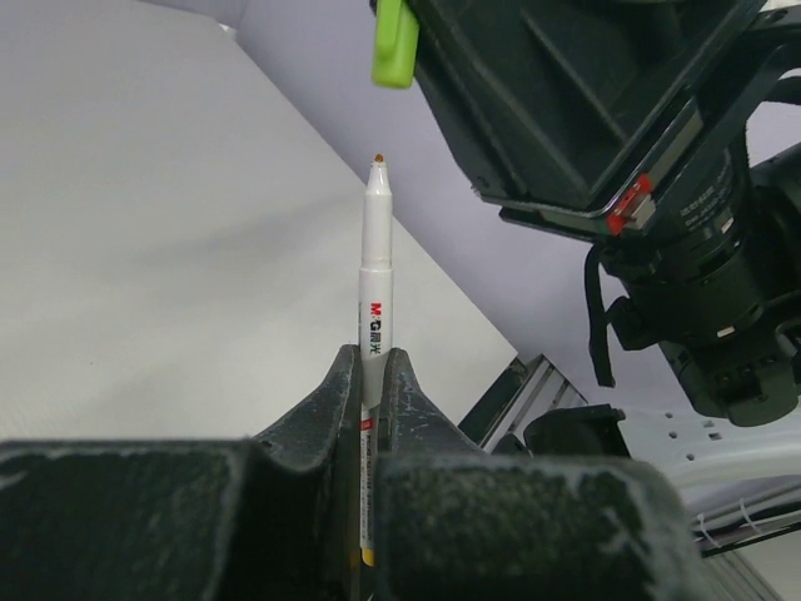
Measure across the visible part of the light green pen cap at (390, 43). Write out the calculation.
Real size ≈ 1.1 cm
Edge pixels: (374, 43), (416, 45)
Size in the image = sqrt((416 - 374)^2 + (45 - 43)^2) = 42 px
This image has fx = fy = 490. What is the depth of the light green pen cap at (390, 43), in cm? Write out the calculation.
Depth = focal length * real size / size in the image = 490 * 1.1 / 42 = 12.8 cm
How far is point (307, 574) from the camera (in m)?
0.057
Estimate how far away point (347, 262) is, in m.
0.572
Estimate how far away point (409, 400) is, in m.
0.102
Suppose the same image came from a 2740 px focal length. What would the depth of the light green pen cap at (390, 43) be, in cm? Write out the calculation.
Depth = focal length * real size / size in the image = 2740 * 1.1 / 42 = 71.8 cm
